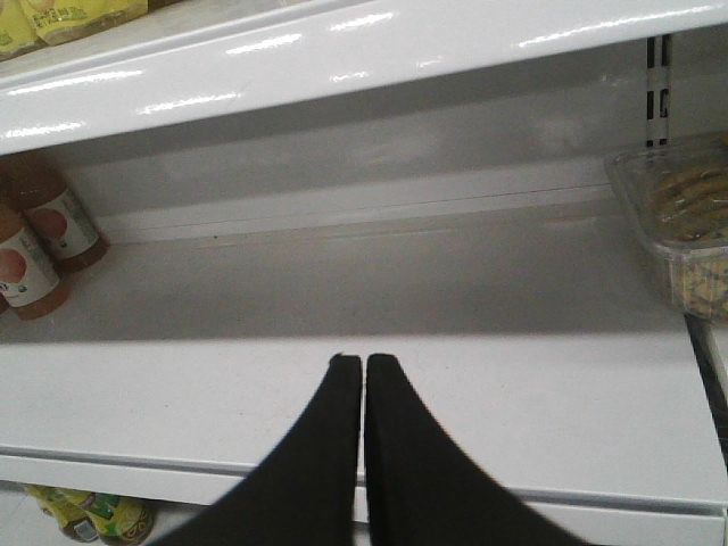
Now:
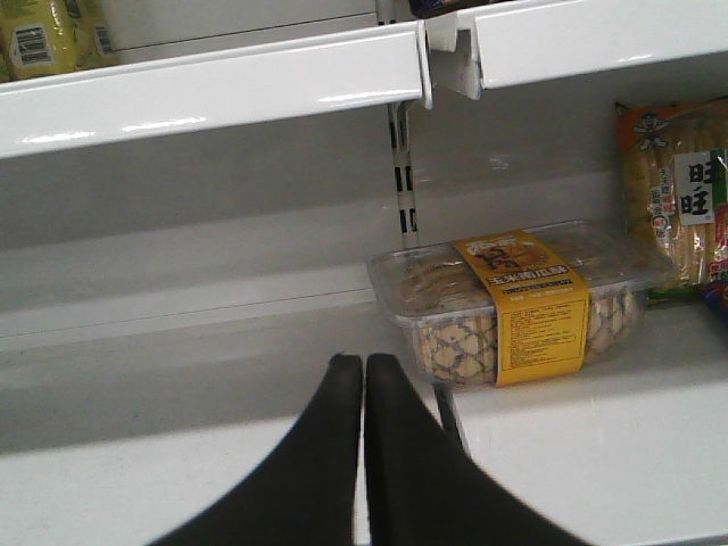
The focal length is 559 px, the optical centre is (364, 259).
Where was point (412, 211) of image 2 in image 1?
[664, 92]
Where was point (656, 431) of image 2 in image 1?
out of view
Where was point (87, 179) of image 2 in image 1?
hidden
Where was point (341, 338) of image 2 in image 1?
[563, 244]
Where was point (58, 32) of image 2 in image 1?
out of view
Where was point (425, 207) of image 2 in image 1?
[683, 87]
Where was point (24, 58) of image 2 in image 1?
out of view
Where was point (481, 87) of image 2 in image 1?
out of view
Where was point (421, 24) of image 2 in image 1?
out of view
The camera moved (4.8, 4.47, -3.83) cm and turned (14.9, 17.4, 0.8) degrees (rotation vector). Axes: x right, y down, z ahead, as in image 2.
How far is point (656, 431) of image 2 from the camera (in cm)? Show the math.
Same point in image 1: out of view, so can't triangulate
Depth ≈ 40.4 cm
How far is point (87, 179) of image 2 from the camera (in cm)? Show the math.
Same point in image 1: hidden, so can't triangulate
Depth ≈ 61.6 cm
